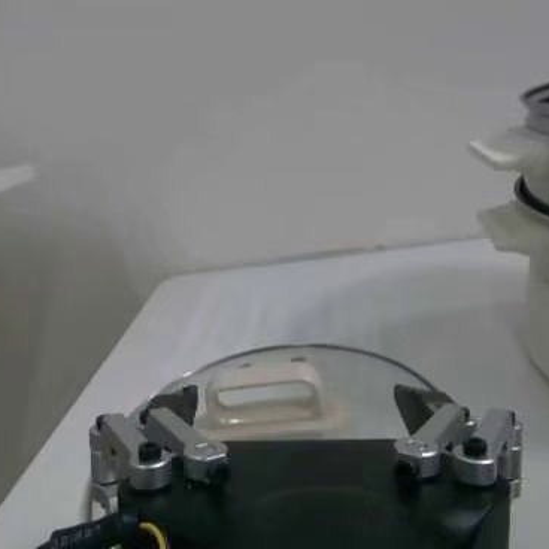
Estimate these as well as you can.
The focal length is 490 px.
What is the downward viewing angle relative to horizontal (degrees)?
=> 22°.
